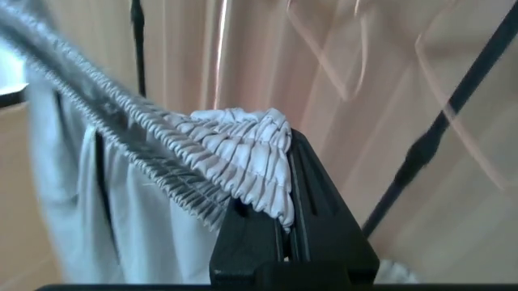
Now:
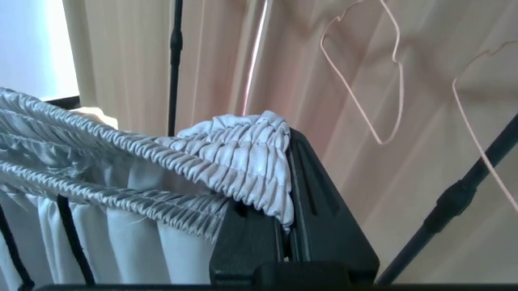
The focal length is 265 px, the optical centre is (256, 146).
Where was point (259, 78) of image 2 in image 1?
[229, 50]
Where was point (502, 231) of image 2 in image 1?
[466, 179]
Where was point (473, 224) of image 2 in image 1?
[442, 175]
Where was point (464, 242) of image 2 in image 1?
[435, 193]
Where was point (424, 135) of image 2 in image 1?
[394, 95]
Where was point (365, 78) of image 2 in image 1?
[334, 42]
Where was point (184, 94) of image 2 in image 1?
[154, 73]
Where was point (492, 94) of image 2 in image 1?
[454, 49]
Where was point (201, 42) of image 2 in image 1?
[165, 16]
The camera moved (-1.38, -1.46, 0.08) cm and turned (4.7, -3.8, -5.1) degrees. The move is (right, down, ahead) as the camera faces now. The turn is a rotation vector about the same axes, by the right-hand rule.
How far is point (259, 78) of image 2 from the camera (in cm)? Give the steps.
In image 1: (229, 50)
Lens distortion: small
Corrected for the turn = (229, 50) rotated by (-4.7, 3.8, 5.1) degrees = (255, 73)
Shift in y = 73 - 78 = -5 px, too small to triangulate
Estimated depth ≈ 78.2 cm
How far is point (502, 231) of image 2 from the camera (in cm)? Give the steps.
In image 1: (466, 179)
Lens distortion: small
Corrected for the turn = (466, 179) rotated by (-4.7, 3.8, 5.1) degrees = (495, 225)
Shift in x = 495 - 502 = -7 px, too small to triangulate
Estimated depth ≈ 59.8 cm
